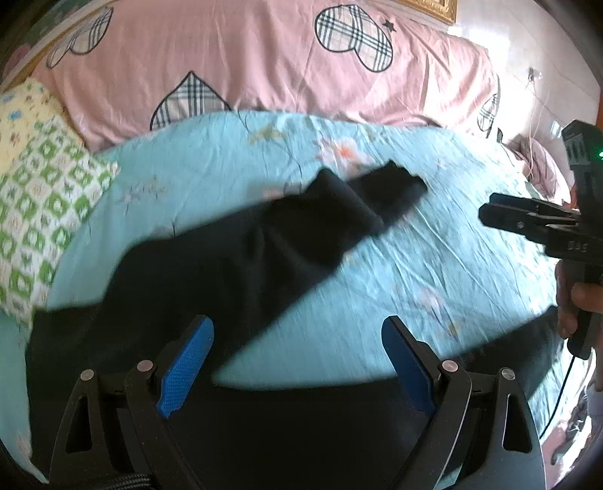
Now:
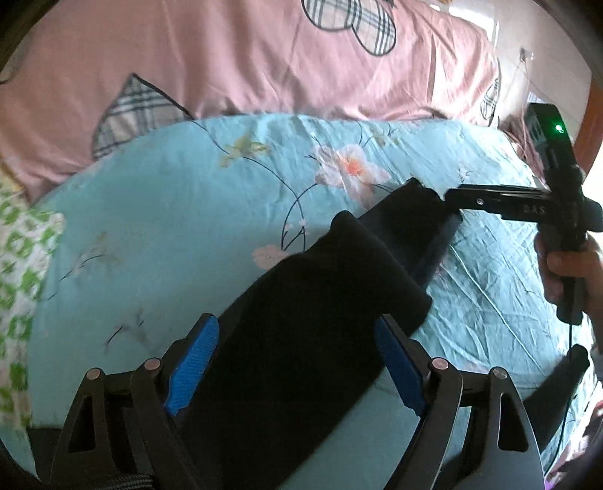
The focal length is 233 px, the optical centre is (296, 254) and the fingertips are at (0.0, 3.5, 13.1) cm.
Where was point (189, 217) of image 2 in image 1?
[221, 171]
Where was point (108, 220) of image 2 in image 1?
[157, 170]
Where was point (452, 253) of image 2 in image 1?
[416, 211]
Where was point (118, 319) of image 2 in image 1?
[156, 231]
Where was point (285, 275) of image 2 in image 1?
[280, 205]
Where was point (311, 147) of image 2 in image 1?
[315, 137]
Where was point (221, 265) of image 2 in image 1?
[240, 197]
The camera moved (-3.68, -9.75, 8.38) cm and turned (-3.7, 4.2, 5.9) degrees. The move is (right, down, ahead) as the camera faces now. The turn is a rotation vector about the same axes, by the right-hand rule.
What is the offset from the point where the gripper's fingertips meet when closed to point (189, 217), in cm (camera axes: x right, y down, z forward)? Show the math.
Match in image 1: (221, 171)
Lens distortion: too large to triangulate
Depth ≈ 23.2 cm
Right of the camera ≈ -11.6 cm
Down from the camera ≈ -4.0 cm
Offset = (right, down, depth) - fingertips = (-11.6, -4.0, 23.2) - (0.0, 3.5, 13.1) = (-11.6, -7.5, 10.1) cm
Is that point where the fingertips would close? no
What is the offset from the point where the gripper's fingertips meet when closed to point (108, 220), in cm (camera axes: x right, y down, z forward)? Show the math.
Match in image 1: (157, 170)
Lens distortion: too large to triangulate
Depth ≈ 22.0 cm
Right of the camera ≈ -23.7 cm
Down from the camera ≈ -4.2 cm
Offset = (right, down, depth) - fingertips = (-23.7, -4.2, 22.0) - (0.0, 3.5, 13.1) = (-23.7, -7.7, 8.9) cm
Is that point where the fingertips would close? no
